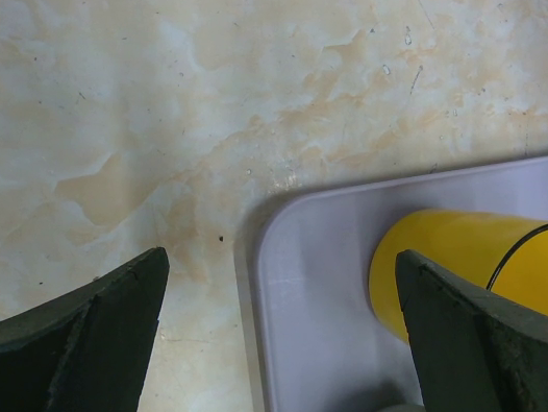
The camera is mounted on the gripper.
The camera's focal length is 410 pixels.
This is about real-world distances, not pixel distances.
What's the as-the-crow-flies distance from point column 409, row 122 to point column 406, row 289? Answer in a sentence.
Going straight from point column 409, row 122 to point column 406, row 289 covers 5.5 inches.
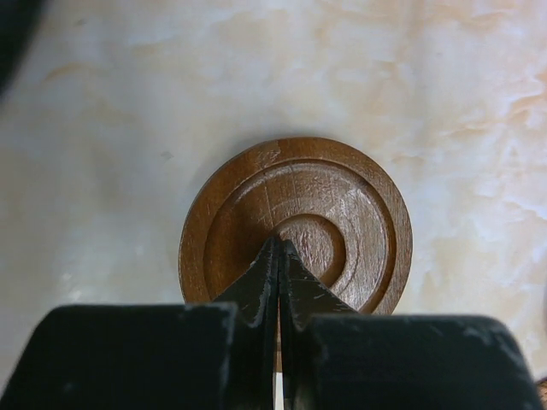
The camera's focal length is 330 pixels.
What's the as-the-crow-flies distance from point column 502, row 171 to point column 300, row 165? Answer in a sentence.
Going straight from point column 502, row 171 to point column 300, row 165 covers 4.4 inches.
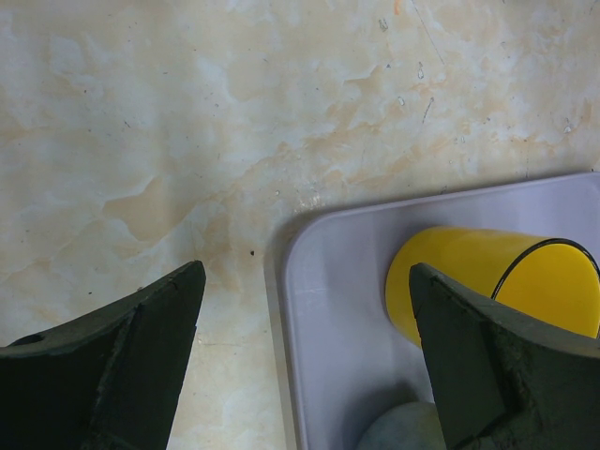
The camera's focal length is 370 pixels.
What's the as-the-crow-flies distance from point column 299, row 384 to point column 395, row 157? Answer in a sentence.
Going straight from point column 299, row 384 to point column 395, row 157 covers 6.1 inches.
